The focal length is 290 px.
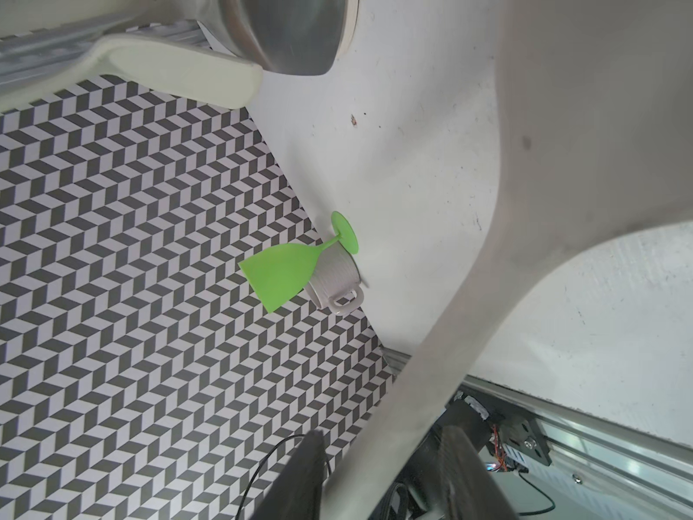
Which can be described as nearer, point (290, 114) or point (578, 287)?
point (578, 287)

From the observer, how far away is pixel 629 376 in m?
0.193

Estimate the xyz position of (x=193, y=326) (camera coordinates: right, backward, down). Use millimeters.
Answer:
(-294, -575, 121)

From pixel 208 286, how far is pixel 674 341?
24.98 inches

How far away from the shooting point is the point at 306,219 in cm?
67.1

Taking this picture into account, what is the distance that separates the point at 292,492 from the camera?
64 mm

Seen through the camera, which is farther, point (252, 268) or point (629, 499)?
point (252, 268)

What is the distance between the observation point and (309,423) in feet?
2.126

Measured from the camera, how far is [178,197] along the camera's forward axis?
0.584 metres

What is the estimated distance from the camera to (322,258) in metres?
0.486

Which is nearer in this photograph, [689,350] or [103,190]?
[689,350]

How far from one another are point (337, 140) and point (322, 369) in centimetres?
48.5

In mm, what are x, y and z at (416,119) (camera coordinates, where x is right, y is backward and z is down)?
(58, -235, -105)

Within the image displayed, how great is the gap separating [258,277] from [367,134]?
236 mm

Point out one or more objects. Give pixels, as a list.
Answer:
- close-up spatula [584, 113]

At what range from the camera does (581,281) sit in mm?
187

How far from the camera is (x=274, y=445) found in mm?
615
